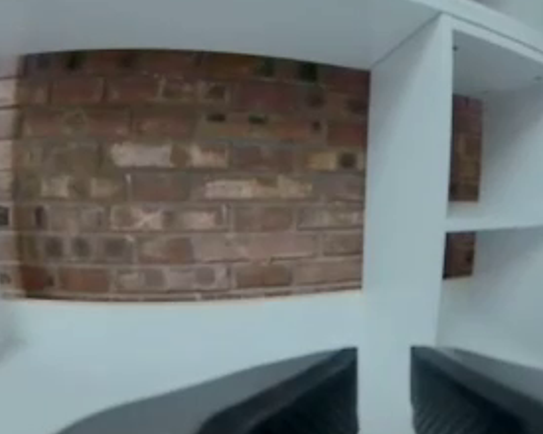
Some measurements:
Input: What's the camera depth reading for the point at (362,40)? [inches]
Output: About 14.9 in from the camera.
Input: From the camera, how far is the point at (297,91)? [inches]
Output: About 22.3 in.
Input: does the point at (226,166) sit closer to the lens than the point at (449,103) does
Write 1 for yes and 0 for no.
Output: 0
Input: What's the depth to the point at (330,133)? [inches]
Output: Maybe 23.0 in.
Input: What distance separates the point at (415,241) from the camera? [inches]
Output: Depth: 13.6 in.
Input: Determine whether the point at (425,369) is located at a distance greater than 2 in from the camera. Write 1 for yes and 0 for no.
Output: 1
Input: How far off is the point at (362,40) from the point at (226,166)? [inches]
Output: About 13.1 in.
